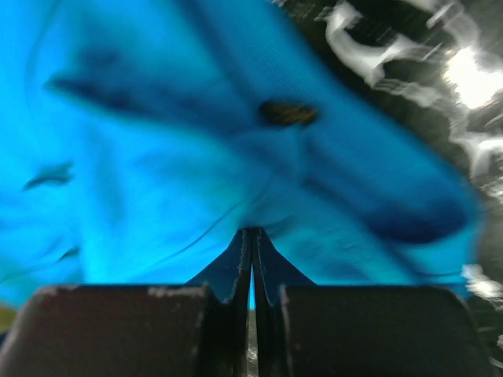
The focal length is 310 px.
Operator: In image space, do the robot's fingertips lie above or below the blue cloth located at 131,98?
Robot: In the photo, the robot's fingertips are below the blue cloth located at 131,98.
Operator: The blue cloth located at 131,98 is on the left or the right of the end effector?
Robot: Left for the blue cloth located at 131,98.
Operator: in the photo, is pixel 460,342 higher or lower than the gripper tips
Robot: In the photo, pixel 460,342 appears lower than the gripper tips.
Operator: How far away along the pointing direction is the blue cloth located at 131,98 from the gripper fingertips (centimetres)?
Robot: Still 1.3cm.
